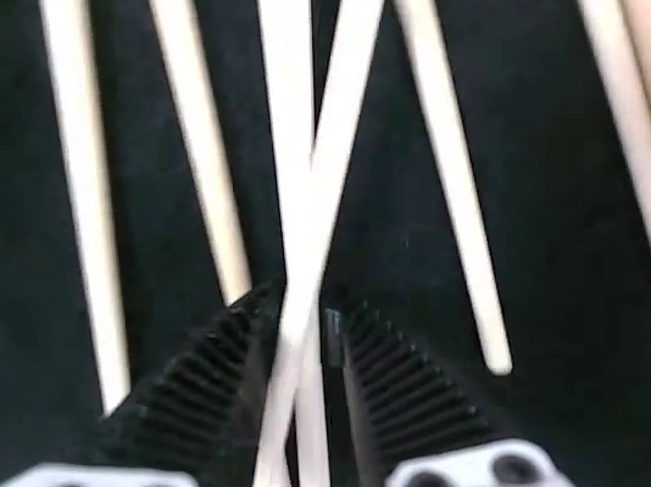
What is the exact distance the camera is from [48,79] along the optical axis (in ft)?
0.34

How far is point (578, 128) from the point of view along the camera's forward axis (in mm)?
105

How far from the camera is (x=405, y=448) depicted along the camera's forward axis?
8.6 centimetres

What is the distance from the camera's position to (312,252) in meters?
0.12

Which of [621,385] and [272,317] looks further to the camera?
[621,385]

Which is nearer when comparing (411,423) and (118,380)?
(411,423)

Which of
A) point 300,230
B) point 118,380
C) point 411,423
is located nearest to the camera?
point 411,423

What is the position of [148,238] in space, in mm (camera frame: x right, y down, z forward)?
(-37, -1, 118)

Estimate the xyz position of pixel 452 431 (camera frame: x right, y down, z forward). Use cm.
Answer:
(2.0, 2.9, 8.8)

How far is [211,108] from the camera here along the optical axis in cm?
10.4

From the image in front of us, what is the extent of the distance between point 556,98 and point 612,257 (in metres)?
0.04

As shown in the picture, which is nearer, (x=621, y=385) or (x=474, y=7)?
(x=474, y=7)

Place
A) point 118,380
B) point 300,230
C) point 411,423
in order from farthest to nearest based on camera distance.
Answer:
point 118,380 → point 300,230 → point 411,423

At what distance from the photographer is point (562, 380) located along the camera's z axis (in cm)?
13.6

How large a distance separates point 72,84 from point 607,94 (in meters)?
0.10

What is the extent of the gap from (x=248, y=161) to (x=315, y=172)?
0.044 feet

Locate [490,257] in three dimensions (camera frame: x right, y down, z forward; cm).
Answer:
(3.6, 0.3, 11.9)

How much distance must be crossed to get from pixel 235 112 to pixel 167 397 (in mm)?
52

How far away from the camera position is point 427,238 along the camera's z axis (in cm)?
11.7

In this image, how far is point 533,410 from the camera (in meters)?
0.14

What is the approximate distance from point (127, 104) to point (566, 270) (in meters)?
0.10

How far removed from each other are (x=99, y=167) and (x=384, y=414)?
0.07 m

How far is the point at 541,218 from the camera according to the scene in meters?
0.12
